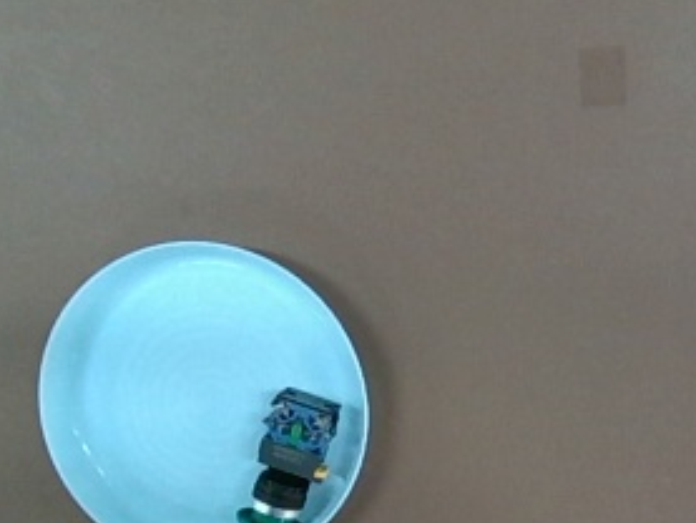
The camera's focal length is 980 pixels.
Input: Depth reading at the spot at (511, 295)?
[a] 527 mm
[b] 1024 mm
Output: a
Input: Estimate depth: the spot at (48, 106).
[a] 325 mm
[b] 574 mm
Output: b
Input: How far into the scene is the spot at (586, 446), counting from the camera?
[a] 281 mm
[b] 524 mm
Output: b
